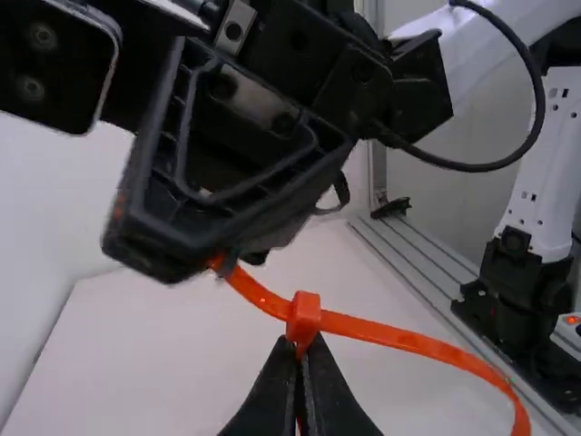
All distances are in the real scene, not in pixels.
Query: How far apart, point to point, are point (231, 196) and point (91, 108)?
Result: 8.9 centimetres
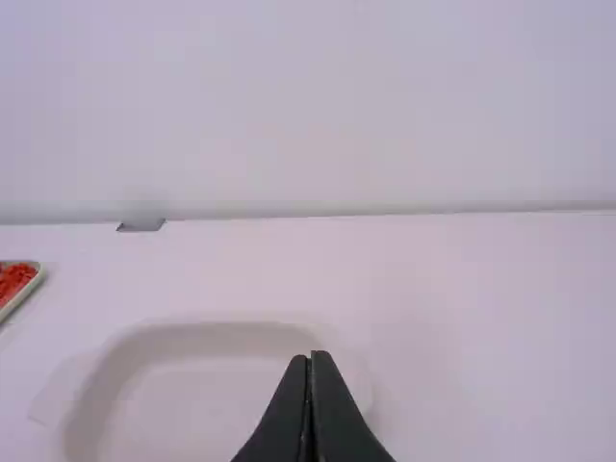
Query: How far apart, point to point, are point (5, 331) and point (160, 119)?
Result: 31.2 centimetres
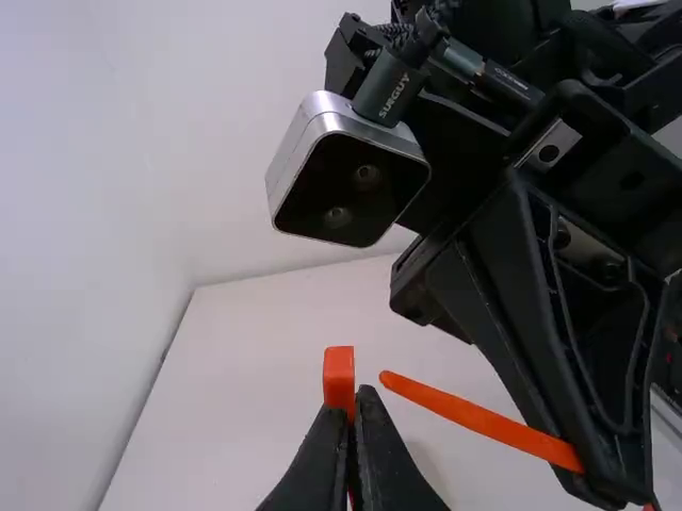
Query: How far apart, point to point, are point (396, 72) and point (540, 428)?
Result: 10.0 centimetres
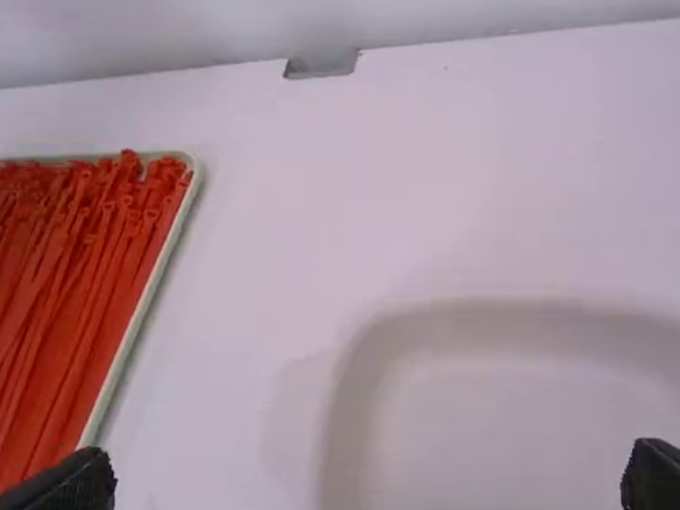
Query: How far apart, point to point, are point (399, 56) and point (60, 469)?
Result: 42.8 centimetres
